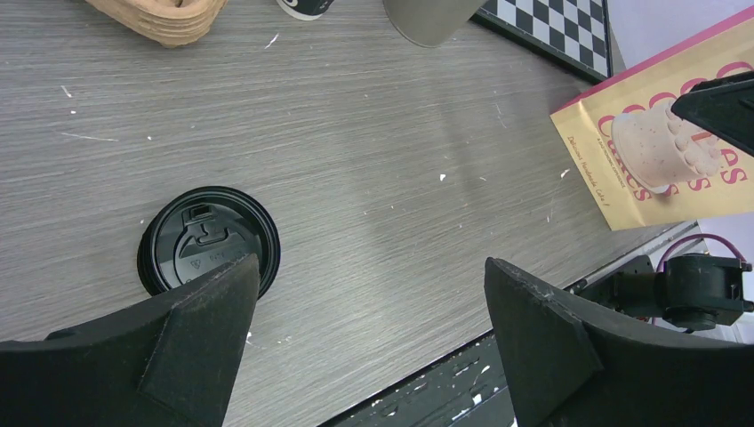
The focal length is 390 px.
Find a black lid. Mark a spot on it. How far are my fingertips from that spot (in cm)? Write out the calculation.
Where the fingertips would meet: at (370, 262), depth ≈ 14.9 cm
Black lid: at (212, 227), depth ≈ 28.1 cm
Ahead = object depth − fingertip depth = 28.1 − 14.9 = 13.2 cm
Right of the fingertips ≈ -11.8 cm
Down from the fingertips ≈ -1.0 cm
Straight-line distance = √(ahead² + right² + down²) = √(13.2² + (-11.8)² + (-1.0)²) = 17.7 cm
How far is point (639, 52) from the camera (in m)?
0.728
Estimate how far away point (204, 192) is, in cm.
27.7
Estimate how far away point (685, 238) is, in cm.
69.4
